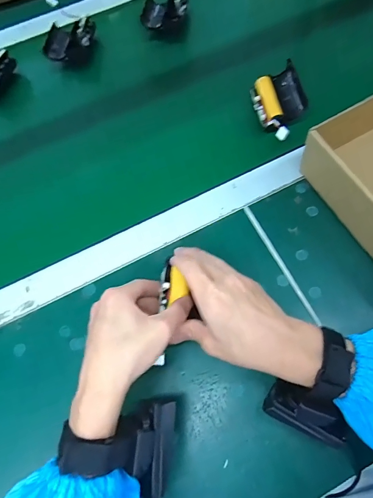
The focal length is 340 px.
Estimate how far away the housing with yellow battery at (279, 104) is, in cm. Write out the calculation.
Opposite edges: (260, 77), (286, 139)
Actual size ~ 9.0 cm
Size in pixels = sqrt((286 - 260)**2 + (139 - 77)**2) = 67 px
Distance from the camera = focal length * actual size / size in pixels = 340 * 9.0 / 67 = 45.7 cm
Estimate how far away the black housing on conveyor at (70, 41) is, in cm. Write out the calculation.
Opposite edges: (45, 40), (95, 40)
Actual size ~ 7.8 cm
Size in pixels = 95 - 45 = 50 px
Distance from the camera = focal length * actual size / size in pixels = 340 * 7.8 / 50 = 53.0 cm
